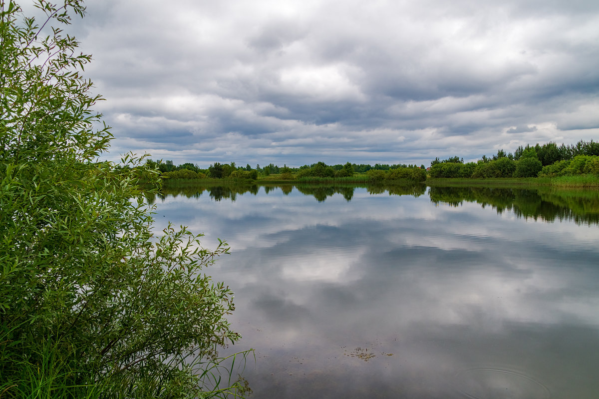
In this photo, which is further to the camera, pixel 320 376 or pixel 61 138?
pixel 320 376

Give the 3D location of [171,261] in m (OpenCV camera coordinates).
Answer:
(-1.73, 0.85, 4.72)

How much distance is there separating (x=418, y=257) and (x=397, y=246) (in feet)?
7.66

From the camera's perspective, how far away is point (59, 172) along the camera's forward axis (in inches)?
141

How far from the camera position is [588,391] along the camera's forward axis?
17.7ft

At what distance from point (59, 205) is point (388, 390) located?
17.1 feet

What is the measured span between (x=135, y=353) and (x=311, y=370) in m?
2.88

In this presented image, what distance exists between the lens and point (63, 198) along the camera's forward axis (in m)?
3.61

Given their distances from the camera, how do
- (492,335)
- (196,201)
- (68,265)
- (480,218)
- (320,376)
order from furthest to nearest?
(196,201) → (480,218) → (492,335) → (320,376) → (68,265)

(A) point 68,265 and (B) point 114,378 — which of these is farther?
(B) point 114,378

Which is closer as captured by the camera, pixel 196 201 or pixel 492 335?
pixel 492 335

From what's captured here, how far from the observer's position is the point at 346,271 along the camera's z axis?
12258 millimetres

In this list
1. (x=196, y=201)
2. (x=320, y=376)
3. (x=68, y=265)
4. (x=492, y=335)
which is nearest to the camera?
(x=68, y=265)

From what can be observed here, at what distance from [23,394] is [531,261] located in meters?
15.4

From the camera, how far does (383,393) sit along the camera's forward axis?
5.42 m

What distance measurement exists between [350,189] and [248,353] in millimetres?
68137

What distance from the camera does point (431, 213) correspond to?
94.2ft

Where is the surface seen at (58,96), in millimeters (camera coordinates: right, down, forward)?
(-2821, -1208, 4070)

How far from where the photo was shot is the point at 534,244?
16500 millimetres

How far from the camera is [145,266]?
4.54 m

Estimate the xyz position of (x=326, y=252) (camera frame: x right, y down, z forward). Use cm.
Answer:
(118, 231, 1506)

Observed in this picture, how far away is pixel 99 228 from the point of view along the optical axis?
3.82m

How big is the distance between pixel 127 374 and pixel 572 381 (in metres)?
6.83
